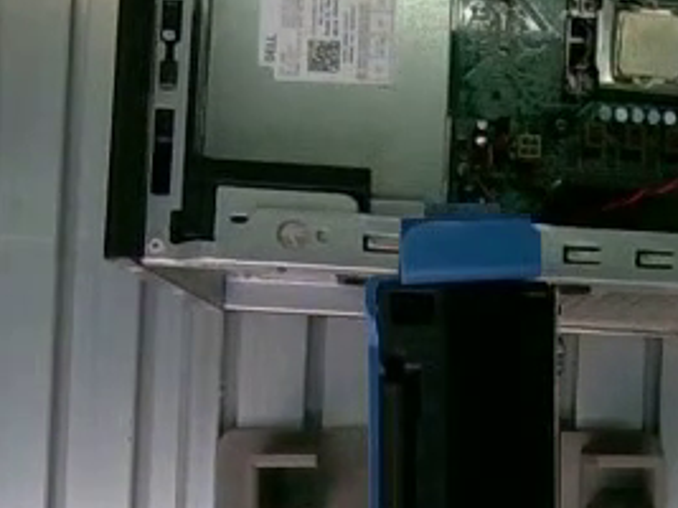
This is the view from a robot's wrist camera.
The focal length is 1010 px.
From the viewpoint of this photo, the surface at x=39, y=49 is 20 in away.
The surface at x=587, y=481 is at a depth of 17 in.
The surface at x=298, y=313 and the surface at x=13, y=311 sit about 5 in from each other.
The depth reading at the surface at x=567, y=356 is 19 in.
